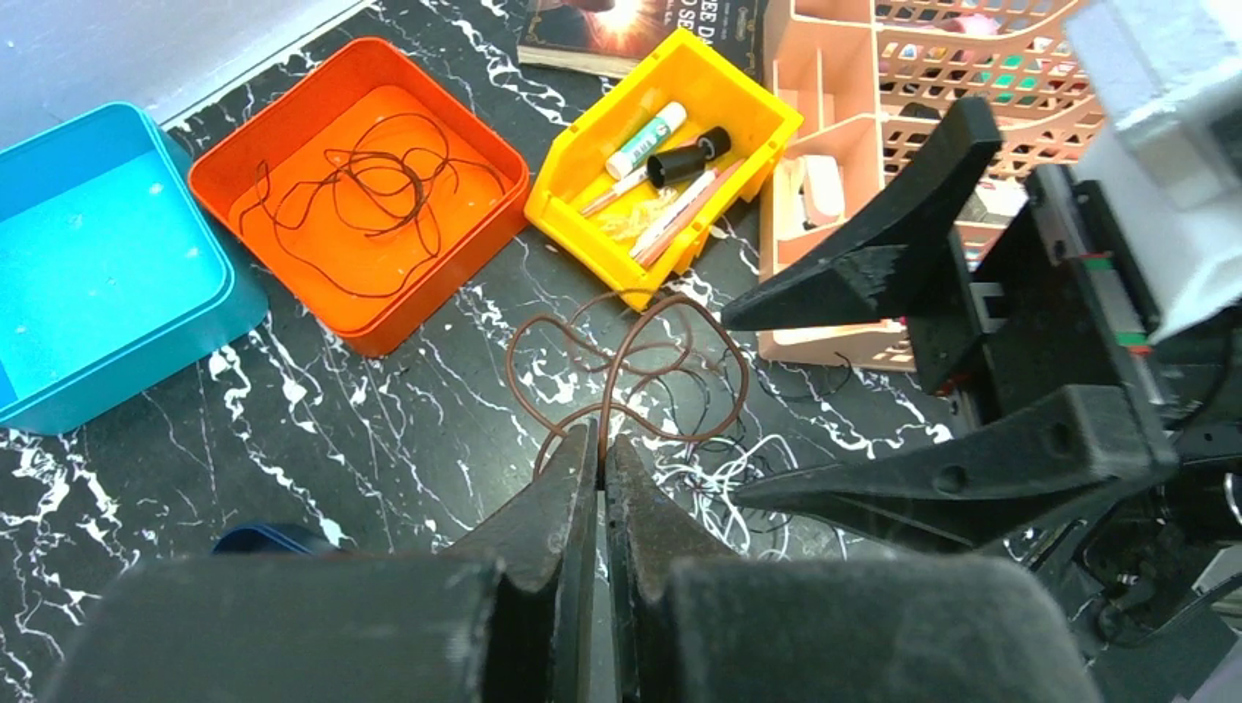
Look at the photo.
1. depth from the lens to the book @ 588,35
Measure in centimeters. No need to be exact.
Maybe 55cm.
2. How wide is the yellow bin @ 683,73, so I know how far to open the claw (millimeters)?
It's about 121mm across.
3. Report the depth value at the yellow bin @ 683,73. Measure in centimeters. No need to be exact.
It's about 50cm away.
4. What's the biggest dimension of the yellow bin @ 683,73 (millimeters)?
About 183mm.
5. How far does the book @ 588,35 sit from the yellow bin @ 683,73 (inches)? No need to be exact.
I'd say 4in.
